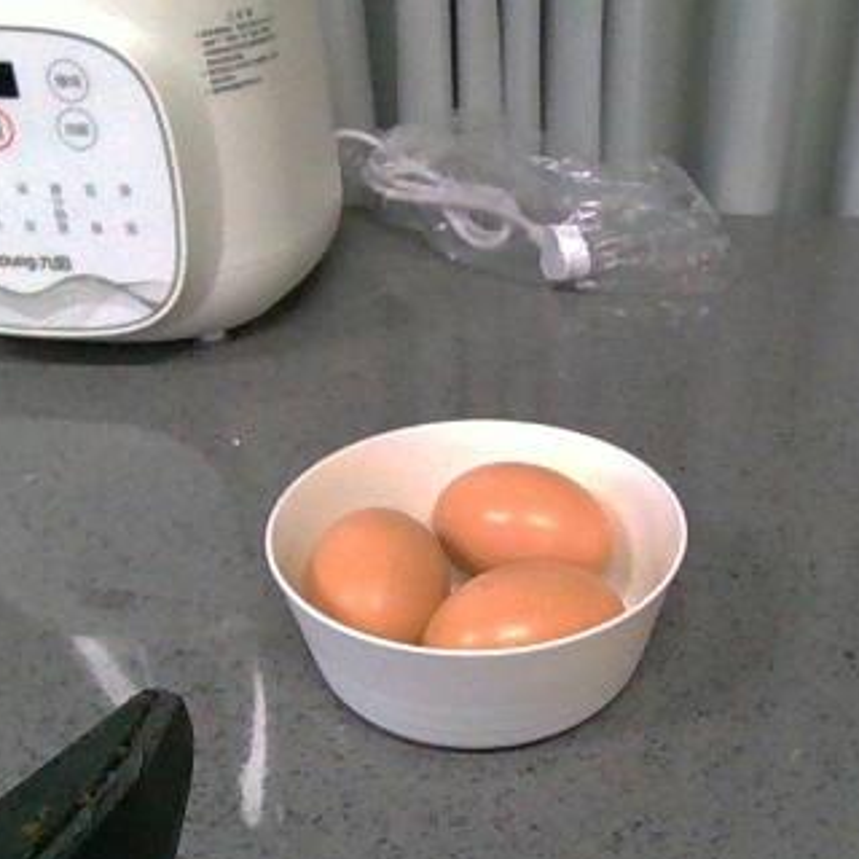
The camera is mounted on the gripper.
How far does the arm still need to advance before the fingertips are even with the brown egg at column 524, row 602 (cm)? about 14.8 cm
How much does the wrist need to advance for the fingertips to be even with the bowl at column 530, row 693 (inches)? about 5.2 in
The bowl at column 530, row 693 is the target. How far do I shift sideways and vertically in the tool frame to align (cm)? left by 0.5 cm; down by 11.2 cm
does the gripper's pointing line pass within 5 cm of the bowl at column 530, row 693 nope
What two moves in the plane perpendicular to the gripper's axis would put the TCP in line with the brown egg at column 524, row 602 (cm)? left by 0.7 cm; down by 9.6 cm
